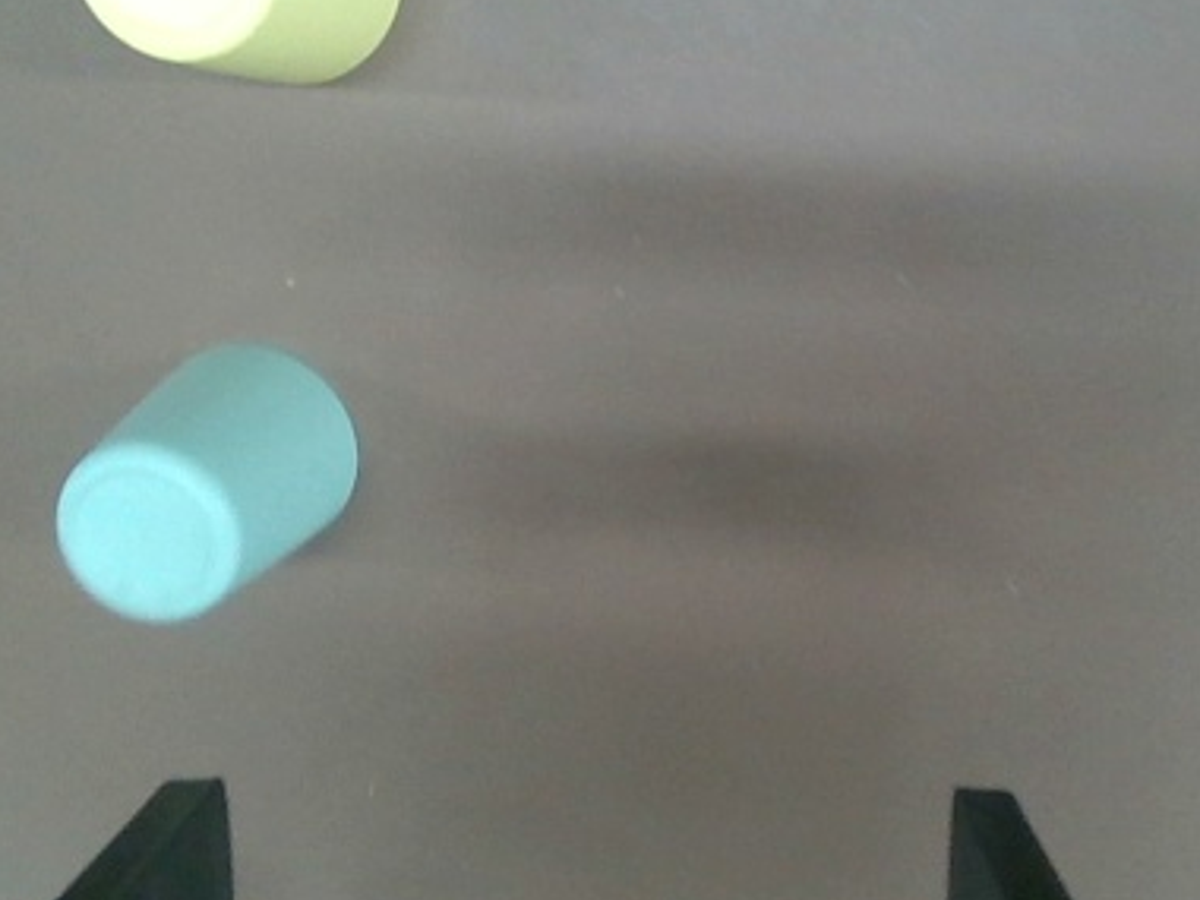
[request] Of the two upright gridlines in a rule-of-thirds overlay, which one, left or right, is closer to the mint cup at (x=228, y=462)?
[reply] Left.
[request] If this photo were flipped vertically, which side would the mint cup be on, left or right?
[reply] Left.
